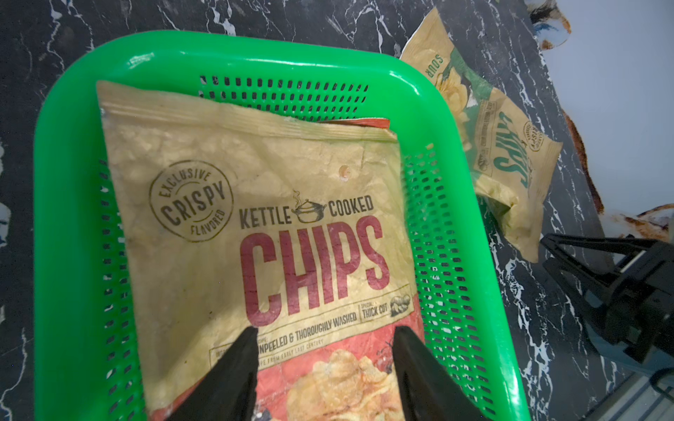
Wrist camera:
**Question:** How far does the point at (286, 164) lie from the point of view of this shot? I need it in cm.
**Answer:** That's 16.8 centimeters.

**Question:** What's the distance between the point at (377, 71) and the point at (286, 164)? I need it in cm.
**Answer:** About 10.4 centimeters.

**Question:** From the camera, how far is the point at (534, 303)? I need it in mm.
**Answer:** 332 millimeters.

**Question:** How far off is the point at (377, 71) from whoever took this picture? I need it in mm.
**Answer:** It's about 191 millimeters away.

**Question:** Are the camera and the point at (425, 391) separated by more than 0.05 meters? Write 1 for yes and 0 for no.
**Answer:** 1

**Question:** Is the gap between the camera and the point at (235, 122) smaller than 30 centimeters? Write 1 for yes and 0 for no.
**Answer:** 1

